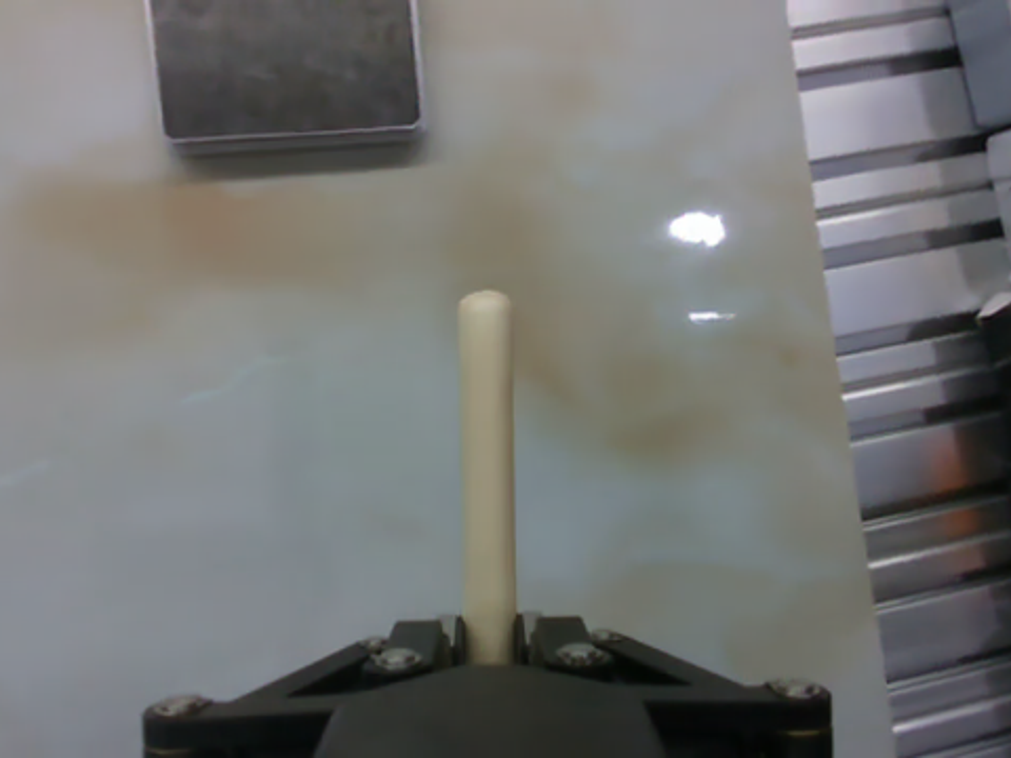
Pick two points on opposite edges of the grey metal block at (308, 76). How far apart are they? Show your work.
True span ≈ 10.1 cm
Opposite edges: (159, 76), (422, 76)
Span in pixels = 422 − 159 = 263 px
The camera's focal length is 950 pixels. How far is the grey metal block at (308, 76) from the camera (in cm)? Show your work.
Distance = focal length × true span ÷ span in pixels = 950 × 10.1 ÷ 263 = 36.5 cm
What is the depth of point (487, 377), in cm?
15.9
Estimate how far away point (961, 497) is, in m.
0.447
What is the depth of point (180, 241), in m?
0.386
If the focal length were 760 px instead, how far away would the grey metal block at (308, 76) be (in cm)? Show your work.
Distance = focal length × true span ÷ span in pixels = 760 × 10.1 ÷ 263 = 29.2 cm
